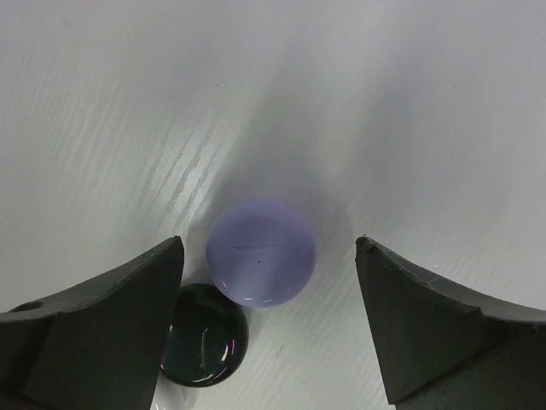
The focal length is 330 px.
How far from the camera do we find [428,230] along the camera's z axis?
156 millimetres

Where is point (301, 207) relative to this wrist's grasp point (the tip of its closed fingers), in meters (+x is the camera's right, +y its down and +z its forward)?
(0.015, -0.016, 0.006)

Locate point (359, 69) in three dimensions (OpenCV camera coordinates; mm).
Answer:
(38, -60, 145)

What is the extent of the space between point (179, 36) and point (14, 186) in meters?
0.11

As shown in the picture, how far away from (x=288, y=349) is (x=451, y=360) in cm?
10.9

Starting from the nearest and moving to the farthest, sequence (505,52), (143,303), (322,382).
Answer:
(143,303) < (505,52) < (322,382)

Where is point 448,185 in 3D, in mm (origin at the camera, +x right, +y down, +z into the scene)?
(81, -9, 152)

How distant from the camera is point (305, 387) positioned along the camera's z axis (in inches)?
6.73

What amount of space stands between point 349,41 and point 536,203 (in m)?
0.11

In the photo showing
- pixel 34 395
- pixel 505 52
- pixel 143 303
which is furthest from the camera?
pixel 505 52

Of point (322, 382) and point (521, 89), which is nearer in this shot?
point (521, 89)

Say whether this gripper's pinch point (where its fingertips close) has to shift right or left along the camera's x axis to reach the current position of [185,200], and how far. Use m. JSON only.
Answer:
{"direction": "left", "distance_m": 0.039}

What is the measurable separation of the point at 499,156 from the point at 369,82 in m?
0.07

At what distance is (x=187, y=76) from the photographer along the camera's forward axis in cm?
14.7

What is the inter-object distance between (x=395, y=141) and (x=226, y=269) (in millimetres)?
94

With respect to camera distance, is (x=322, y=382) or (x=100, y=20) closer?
(x=100, y=20)

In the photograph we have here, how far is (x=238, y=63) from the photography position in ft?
0.48

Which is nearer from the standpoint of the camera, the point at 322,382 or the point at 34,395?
the point at 34,395

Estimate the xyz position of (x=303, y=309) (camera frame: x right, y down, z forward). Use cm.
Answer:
(1.5, 5.1, 16.4)

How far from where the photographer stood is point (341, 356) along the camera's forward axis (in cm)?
16.7

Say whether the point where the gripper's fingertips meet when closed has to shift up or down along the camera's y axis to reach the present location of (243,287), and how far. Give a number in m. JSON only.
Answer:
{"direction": "down", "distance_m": 0.019}

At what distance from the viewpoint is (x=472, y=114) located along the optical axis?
14.7cm

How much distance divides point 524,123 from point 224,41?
137 mm

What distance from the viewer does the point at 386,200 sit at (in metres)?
0.15

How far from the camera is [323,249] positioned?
0.16 meters

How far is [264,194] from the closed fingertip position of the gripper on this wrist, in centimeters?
2.3

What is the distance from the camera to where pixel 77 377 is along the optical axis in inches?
2.69
